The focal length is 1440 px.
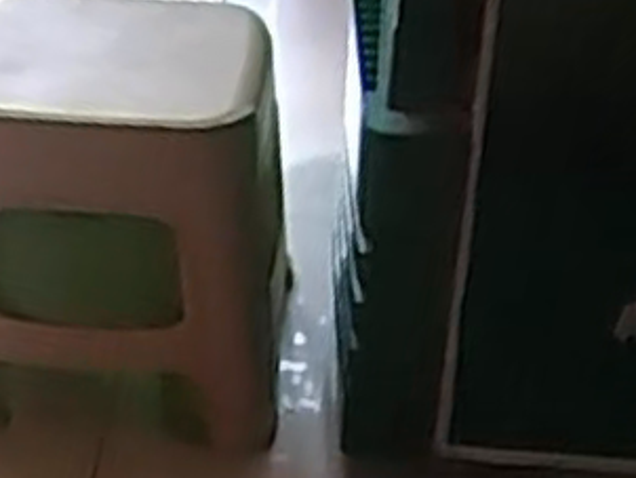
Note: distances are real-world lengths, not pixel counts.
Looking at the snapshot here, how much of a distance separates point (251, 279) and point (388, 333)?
0.116m

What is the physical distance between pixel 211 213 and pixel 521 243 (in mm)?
225

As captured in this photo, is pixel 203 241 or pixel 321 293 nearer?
pixel 203 241

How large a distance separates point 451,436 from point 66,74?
38.5 centimetres

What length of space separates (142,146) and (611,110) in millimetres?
336

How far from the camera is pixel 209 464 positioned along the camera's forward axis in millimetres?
1130

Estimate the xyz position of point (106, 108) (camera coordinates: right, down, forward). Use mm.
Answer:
(-149, -92, 1017)

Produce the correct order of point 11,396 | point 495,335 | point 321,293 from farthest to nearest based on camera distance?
point 321,293 > point 11,396 > point 495,335

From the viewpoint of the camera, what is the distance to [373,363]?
1019mm

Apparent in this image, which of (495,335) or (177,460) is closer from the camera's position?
(495,335)

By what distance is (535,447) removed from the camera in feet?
3.365

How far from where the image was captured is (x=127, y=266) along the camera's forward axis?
3.478 ft

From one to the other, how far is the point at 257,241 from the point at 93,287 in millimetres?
135

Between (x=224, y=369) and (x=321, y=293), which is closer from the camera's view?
(x=224, y=369)

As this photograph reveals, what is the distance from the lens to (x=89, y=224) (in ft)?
3.435

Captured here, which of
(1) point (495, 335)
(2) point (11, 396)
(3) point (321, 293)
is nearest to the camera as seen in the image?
(1) point (495, 335)

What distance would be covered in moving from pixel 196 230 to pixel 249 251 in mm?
41

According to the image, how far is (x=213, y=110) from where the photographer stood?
1.022 m

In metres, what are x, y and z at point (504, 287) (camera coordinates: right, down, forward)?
(0.126, 0.033, 0.975)

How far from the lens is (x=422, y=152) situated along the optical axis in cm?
91.2

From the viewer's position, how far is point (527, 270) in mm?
963

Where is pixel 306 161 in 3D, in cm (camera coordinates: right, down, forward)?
(-1.3, -8.3, 154.6)

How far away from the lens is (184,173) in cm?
102.3
